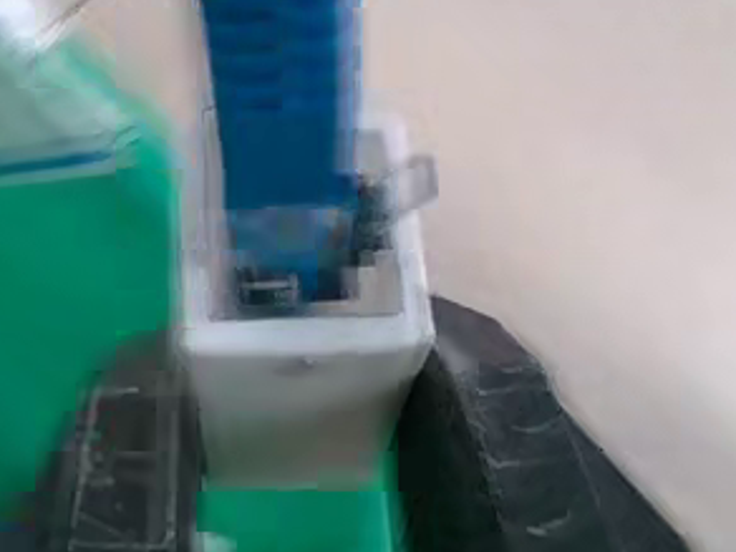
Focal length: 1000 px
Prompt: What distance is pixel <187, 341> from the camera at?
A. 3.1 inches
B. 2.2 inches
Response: A. 3.1 inches

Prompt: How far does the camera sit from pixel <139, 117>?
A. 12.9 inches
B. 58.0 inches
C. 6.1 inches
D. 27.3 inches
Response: C. 6.1 inches

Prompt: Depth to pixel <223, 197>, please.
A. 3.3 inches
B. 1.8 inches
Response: A. 3.3 inches

